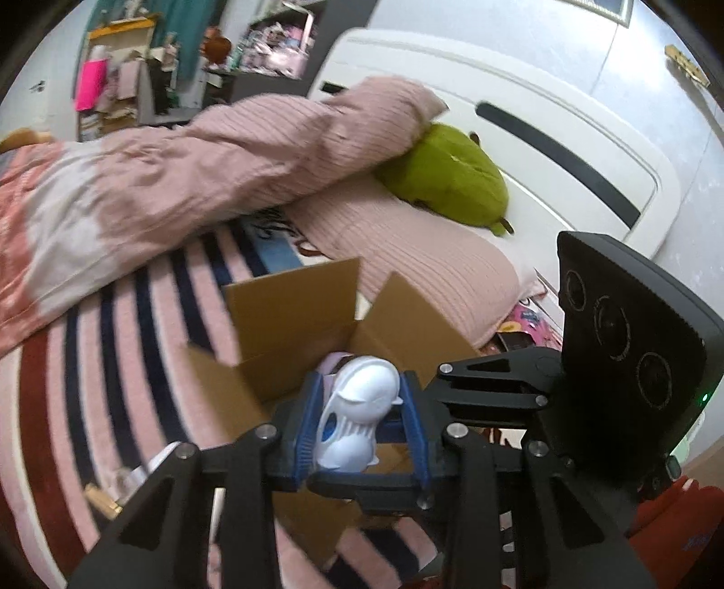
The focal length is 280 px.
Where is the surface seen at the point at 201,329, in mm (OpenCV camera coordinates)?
(-216, 30, 331)

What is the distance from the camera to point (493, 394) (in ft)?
0.382

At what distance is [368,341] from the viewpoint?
11.30 inches

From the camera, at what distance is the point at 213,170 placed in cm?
34.4

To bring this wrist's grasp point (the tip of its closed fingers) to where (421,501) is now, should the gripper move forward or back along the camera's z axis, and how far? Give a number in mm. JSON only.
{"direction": "back", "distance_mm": 58}

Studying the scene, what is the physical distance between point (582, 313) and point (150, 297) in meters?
0.472

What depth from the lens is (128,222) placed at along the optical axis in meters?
0.283

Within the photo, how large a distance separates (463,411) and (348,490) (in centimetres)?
6.7

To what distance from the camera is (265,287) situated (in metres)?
0.197

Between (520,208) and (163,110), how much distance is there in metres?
1.993

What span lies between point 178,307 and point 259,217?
28.5 cm

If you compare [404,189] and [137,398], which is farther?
[404,189]

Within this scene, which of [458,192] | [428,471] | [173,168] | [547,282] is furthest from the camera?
[547,282]

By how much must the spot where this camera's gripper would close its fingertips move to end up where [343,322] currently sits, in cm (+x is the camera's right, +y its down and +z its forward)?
(-1.7, -1.9, 14.7)

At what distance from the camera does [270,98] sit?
1.218 feet

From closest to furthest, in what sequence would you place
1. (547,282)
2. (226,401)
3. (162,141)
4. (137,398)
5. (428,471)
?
(428,471) → (226,401) → (137,398) → (162,141) → (547,282)

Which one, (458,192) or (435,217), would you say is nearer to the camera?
(458,192)

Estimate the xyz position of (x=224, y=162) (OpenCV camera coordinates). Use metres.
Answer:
(-0.212, -0.223, 0.351)

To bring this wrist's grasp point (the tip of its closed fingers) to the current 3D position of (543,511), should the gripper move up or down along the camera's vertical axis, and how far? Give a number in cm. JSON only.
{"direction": "down", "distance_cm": 1.6}

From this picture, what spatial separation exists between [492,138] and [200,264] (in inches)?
29.87

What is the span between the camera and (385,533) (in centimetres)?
22.7

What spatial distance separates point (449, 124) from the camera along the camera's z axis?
0.665 m

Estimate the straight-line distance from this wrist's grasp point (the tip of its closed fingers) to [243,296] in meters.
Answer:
0.109

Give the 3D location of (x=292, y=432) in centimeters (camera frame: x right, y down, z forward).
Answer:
(-2.2, 4.0, 8.1)

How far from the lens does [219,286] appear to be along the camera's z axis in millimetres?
390

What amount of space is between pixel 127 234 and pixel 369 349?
1.243ft
